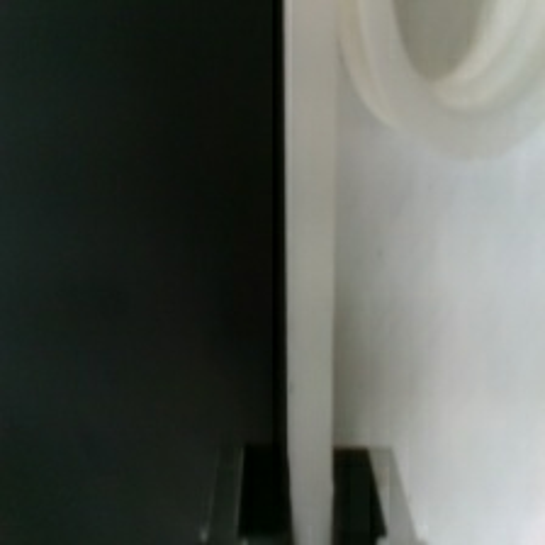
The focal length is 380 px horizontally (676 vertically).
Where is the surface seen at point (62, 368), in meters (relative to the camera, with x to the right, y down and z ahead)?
(-0.053, 0.014, 0.096)

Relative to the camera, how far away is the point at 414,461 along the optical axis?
83mm

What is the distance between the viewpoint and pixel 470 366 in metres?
0.081

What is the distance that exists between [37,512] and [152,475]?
3.2cm

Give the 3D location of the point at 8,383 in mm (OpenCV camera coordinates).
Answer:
(-68, 16, 97)

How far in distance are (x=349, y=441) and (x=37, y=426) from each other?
0.079 m

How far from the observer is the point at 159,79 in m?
0.084

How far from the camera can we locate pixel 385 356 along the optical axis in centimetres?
8.1

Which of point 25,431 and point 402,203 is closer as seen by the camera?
point 402,203

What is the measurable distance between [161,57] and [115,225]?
2.5cm

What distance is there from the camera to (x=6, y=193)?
0.292 ft

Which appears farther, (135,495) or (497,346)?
(135,495)

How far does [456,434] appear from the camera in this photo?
0.082 m

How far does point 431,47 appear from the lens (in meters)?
0.070

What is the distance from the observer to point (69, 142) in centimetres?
8.7

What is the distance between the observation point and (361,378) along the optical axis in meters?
0.082

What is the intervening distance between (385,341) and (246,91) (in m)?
0.043

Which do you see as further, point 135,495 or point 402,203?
point 135,495

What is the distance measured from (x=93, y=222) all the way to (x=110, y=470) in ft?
0.123

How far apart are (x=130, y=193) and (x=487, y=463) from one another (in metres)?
0.086

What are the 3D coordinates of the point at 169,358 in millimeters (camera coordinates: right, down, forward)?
(-27, 13, 95)
